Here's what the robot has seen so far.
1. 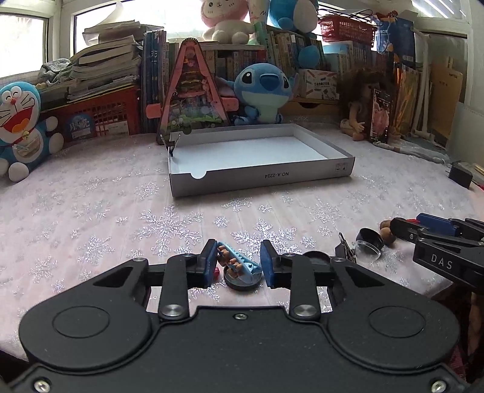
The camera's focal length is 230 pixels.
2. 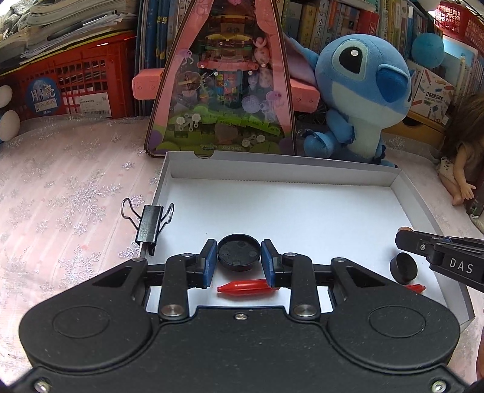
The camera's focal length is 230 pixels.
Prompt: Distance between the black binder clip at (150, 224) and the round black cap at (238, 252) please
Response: 6.9 centimeters

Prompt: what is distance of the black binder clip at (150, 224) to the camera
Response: 15.2 centimeters

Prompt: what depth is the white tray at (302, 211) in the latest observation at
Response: 22.5 centimeters

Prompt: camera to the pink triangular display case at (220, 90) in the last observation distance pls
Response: 22.8 centimeters

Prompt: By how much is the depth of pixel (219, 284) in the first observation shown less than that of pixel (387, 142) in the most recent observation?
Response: 16.2 centimeters

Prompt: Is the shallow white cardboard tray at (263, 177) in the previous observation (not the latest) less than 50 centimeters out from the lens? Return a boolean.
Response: True

